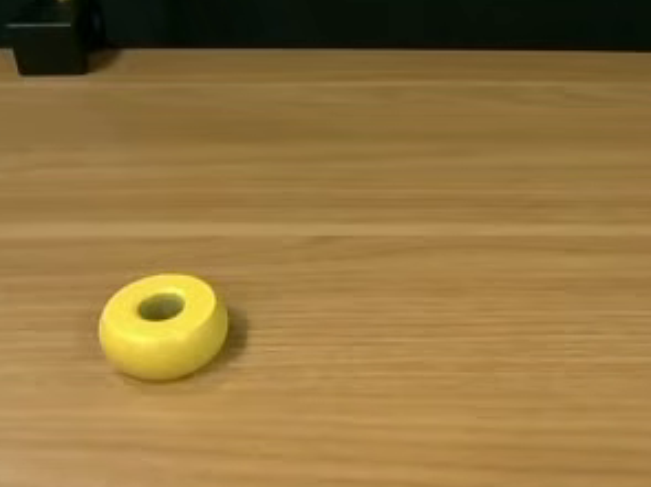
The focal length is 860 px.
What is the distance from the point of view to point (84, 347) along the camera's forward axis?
14.00 inches

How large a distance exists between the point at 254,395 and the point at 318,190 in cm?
15.3

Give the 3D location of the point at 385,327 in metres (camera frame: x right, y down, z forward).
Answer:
(0.025, 0.035, 0.354)

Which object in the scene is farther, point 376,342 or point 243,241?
point 243,241

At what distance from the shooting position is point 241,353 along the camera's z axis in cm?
34.6

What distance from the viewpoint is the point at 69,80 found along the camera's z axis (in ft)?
1.910

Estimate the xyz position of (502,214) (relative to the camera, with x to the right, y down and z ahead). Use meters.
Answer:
(0.088, -0.014, 0.424)

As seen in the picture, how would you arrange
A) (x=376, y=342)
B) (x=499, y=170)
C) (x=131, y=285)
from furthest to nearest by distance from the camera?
1. (x=499, y=170)
2. (x=131, y=285)
3. (x=376, y=342)

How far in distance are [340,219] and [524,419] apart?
0.156 meters

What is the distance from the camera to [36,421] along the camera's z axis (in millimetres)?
321

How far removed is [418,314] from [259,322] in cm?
6.7

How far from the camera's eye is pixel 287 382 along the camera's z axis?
330mm

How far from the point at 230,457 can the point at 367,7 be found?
486 millimetres

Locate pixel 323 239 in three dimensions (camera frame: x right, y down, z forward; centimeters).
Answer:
(0.0, -0.2, 41.2)

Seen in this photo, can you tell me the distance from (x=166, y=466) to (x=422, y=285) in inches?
5.47

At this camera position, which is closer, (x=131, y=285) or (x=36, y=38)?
(x=131, y=285)

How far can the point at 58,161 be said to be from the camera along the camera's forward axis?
1.601 ft

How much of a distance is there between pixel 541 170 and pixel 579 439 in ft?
0.650

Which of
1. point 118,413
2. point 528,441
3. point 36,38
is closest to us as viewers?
point 528,441

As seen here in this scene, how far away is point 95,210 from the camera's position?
443 mm

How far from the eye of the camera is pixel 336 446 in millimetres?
302

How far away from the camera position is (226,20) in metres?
0.727

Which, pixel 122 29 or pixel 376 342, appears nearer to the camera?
pixel 376 342
